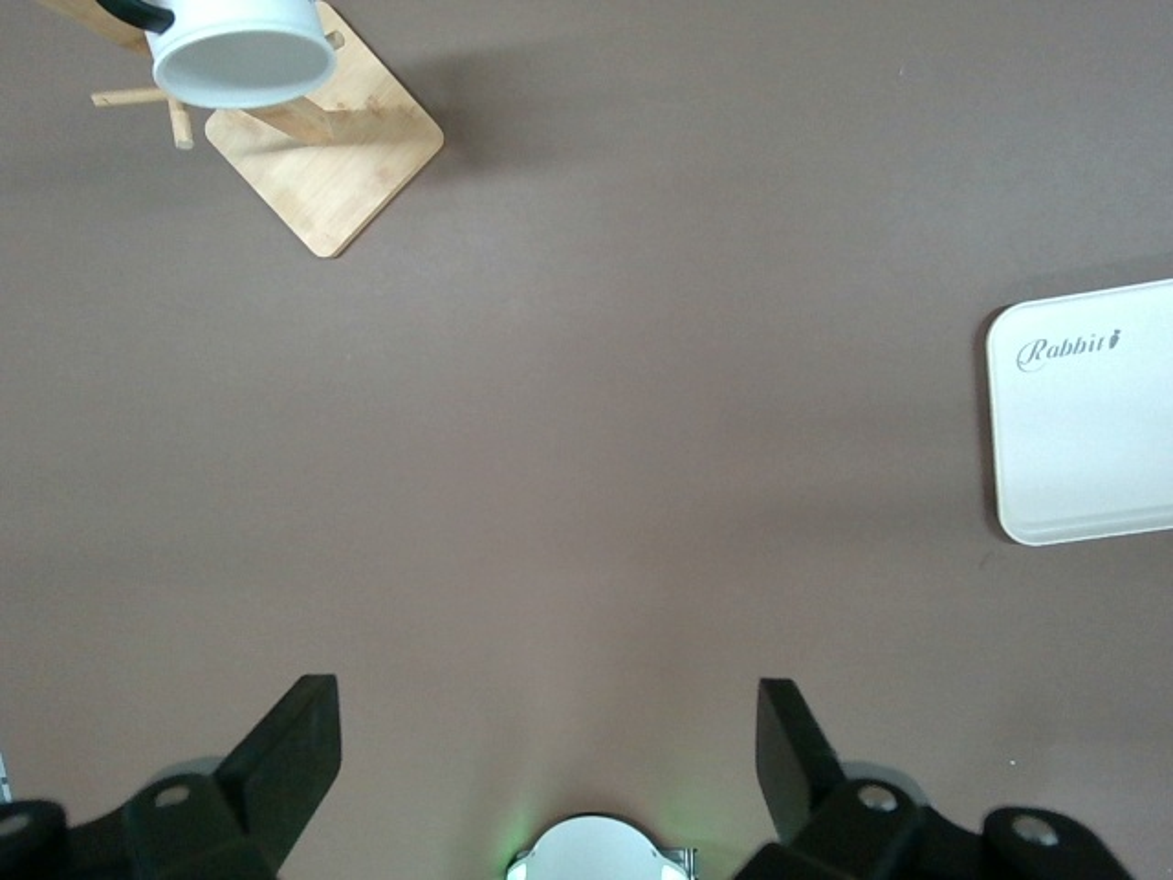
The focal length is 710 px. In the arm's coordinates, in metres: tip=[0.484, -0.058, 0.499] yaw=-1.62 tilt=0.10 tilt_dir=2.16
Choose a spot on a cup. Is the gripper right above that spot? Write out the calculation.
Cup: pixel (226, 54)
Going straight down, the gripper lands at: (623, 435)
Offset right in the image ≈ -0.192 m
Offset up in the image ≈ 0.240 m
Image right, in the arm's axes = (cos(yaw), sin(yaw)) = (cos(-1.62), sin(-1.62)) = (-0.049, -0.999)
Image up, in the arm's axes = (-sin(yaw), cos(yaw)) = (0.999, -0.049)
Move = offset right * image right + offset up * image up = -0.192 * (-0.049, -0.999) + 0.240 * (0.999, -0.049) = (0.249, 0.180) m
Goal = tip + move = (0.484, -0.058) + (0.249, 0.180) = (0.733, 0.122) m
Distance to move = sqrt(0.249^2 + 0.180^2) = 0.307 m
Lined up (within 0.02 m)? 0.307 >= 0.02, so no
